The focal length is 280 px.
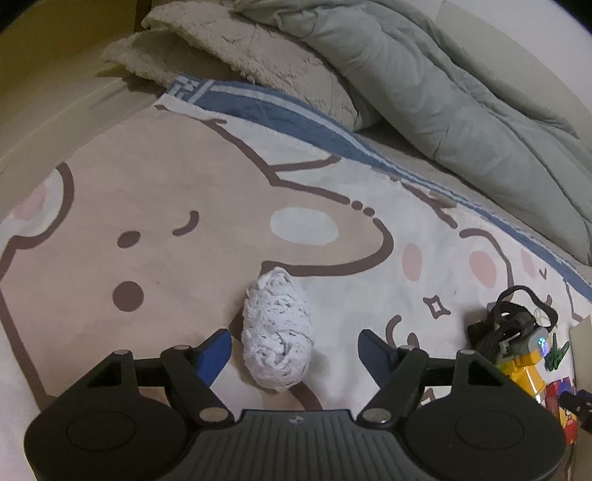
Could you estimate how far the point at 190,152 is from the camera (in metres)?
0.265

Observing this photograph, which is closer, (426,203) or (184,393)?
(184,393)

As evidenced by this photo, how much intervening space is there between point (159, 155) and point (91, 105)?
250 mm

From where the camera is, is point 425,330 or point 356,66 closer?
point 425,330

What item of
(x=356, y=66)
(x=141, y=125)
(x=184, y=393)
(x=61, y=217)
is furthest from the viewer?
(x=356, y=66)

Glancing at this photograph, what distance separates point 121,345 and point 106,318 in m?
0.023

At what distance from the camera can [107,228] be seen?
19.0cm

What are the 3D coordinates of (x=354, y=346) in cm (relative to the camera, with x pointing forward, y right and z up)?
(20.2, 4.4, -5.7)

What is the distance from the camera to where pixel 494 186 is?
1.311ft

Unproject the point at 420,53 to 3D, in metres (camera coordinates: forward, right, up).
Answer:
(0.366, 0.237, 0.417)

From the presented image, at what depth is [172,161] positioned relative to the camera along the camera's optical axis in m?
0.252

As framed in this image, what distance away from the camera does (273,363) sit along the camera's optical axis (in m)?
0.152

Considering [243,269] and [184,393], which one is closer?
[184,393]

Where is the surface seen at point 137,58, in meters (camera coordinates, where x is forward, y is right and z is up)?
(0.313, -0.276, 0.369)

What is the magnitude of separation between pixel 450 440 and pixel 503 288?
30.2 centimetres

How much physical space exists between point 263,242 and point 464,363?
7.47 inches

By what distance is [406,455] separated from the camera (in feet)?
0.150

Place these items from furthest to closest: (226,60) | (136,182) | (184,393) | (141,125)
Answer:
(226,60)
(141,125)
(136,182)
(184,393)

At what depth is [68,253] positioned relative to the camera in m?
0.165

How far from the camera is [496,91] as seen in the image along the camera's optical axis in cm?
47.8

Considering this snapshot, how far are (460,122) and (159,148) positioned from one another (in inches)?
18.58

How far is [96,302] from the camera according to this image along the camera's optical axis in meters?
0.159

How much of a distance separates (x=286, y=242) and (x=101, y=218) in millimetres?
168
